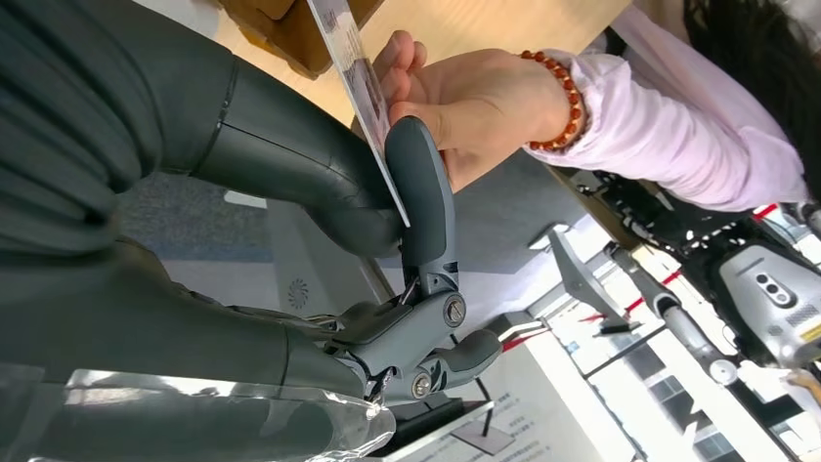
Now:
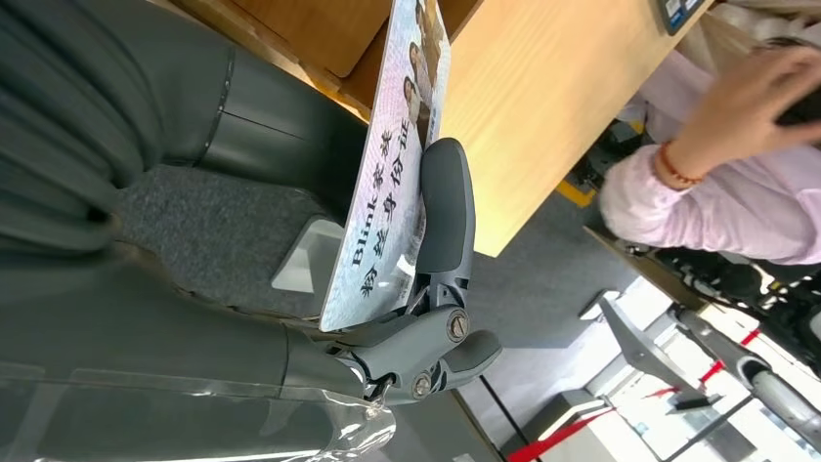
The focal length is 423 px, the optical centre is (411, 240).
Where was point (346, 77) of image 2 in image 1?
[280, 20]
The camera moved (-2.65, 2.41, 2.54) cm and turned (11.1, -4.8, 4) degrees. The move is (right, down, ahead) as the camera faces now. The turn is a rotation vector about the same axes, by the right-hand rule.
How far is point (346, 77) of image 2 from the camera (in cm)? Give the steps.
In image 1: (280, 20)
Lens distortion: small
With the camera's turn undone = (280, 20) rotated by (-11.1, 4.8, -4) degrees = (315, 126)
Parallax in y = 126 − 77 = 49 px
Pixels from centre = 126 − 240 = -114 px
Depth = (focal length × move down − pixels from centre × move ahead) ÷ parallax = (423 × 2.41 − (-114) × 2.54) ÷ 49 = (1019.43 − (-289.56)) ÷ 49 = 1308.99 ÷ 49 = 26.7 cm
